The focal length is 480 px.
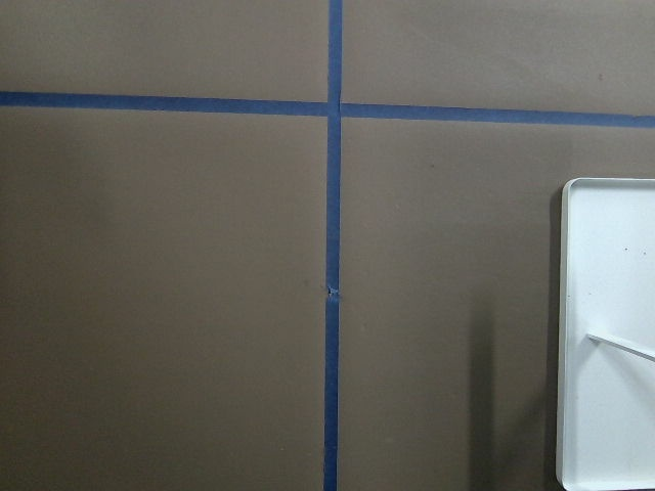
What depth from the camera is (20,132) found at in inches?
12.75

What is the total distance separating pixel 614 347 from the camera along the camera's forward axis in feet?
1.200

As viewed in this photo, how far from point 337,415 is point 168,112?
24.9cm

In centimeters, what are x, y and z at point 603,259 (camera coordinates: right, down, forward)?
(21.1, 0.8, 36.4)

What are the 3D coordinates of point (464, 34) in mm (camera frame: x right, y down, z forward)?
(101, -158, 351)

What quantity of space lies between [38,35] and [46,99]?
44 millimetres

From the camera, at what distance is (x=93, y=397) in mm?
333

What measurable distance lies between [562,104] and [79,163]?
13.93 inches

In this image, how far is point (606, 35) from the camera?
36.2cm

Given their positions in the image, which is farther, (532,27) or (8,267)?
(532,27)

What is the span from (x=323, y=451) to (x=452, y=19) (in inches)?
13.05

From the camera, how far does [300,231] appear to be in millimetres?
344

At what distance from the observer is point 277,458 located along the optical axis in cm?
34.6

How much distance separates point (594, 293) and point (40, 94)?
0.426 metres

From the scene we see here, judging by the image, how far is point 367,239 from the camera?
0.349 m

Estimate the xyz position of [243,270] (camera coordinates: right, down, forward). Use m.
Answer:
(-0.061, 0.016, 0.341)

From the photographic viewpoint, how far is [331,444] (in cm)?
35.0

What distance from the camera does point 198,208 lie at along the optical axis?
336 millimetres

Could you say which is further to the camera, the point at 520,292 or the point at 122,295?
the point at 520,292

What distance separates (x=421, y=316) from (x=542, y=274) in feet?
0.326

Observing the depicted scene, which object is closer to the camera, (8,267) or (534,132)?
(8,267)
